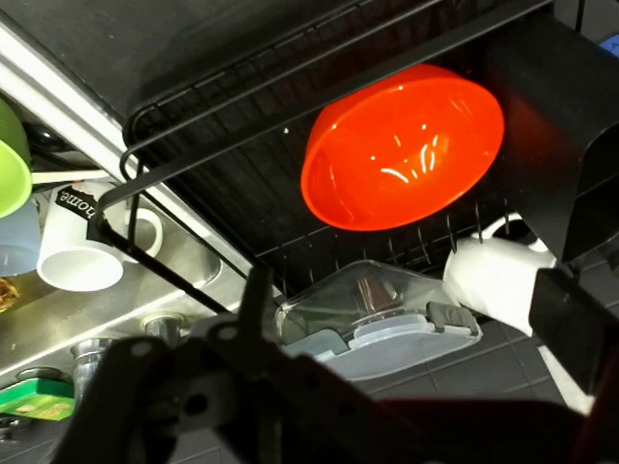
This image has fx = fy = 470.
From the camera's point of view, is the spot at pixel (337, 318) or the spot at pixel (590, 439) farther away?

The spot at pixel (337, 318).

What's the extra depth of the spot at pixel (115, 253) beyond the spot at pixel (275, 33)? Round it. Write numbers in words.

Nineteen centimetres.

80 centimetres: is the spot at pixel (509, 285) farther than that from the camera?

No.

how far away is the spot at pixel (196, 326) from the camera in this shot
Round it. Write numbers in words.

Sixty-two centimetres.

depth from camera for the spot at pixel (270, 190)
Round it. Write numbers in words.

Forty centimetres.

